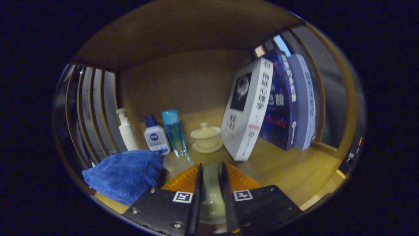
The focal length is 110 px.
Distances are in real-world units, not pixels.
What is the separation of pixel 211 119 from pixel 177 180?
27.7cm

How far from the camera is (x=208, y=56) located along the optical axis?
31.0 centimetres

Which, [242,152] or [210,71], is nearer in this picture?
[242,152]

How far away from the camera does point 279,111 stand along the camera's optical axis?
207mm

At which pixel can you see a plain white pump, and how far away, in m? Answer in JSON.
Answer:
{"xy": [127, 131], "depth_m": 0.240}

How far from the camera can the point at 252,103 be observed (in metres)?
0.182

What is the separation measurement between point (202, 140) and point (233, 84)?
0.208 metres

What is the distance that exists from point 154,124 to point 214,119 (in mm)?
189

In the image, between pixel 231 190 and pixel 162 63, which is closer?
pixel 231 190

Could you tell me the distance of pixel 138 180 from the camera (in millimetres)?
104

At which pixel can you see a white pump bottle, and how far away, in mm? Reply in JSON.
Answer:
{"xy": [156, 138], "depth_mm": 266}

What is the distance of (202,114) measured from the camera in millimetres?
344

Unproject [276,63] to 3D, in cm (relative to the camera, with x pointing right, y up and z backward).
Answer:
(13.7, 14.2, -15.9)

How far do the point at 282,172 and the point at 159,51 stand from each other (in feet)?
1.590

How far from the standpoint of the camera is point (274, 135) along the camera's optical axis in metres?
0.243

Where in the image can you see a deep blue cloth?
(126,174)

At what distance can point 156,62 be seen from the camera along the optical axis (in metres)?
0.284

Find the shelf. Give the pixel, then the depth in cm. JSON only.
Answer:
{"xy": [288, 174], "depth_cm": 13.3}

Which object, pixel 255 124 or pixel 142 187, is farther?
pixel 255 124

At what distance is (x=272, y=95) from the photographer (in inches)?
8.34

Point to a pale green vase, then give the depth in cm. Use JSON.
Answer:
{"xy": [212, 193], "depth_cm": 8.2}

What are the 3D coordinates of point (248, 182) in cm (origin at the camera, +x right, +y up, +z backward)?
(3.4, -6.3, -8.0)

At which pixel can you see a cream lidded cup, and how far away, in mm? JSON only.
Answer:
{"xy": [206, 138], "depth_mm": 241}
